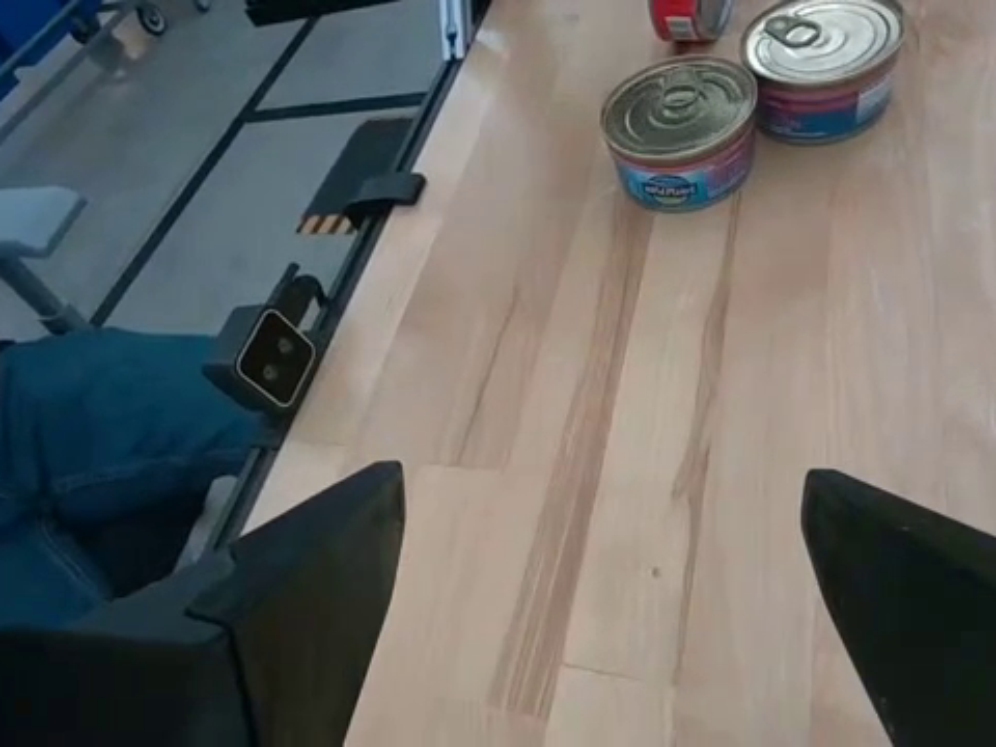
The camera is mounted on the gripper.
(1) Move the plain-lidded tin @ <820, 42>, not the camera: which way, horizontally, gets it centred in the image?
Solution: left
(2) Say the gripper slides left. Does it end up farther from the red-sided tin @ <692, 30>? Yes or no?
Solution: Yes.
